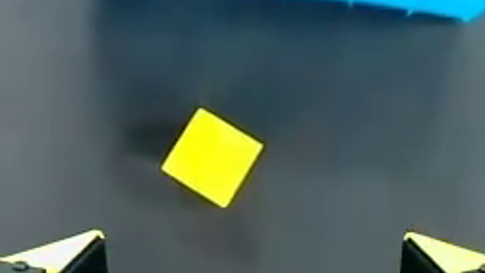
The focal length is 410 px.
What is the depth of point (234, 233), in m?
0.183
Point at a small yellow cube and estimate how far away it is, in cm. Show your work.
Pixel: (211, 155)
Edges: (180, 137), (245, 179)
Apparent span = sqrt((245 - 180)**2 + (179 - 137)**2) = 77 px
Actual span ~ 3.1 cm
Distance from the camera = focal length * actual span / apparent span = 410 * 3.1 / 77 = 16.5 cm
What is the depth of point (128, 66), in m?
0.200
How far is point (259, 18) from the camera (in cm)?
20.9
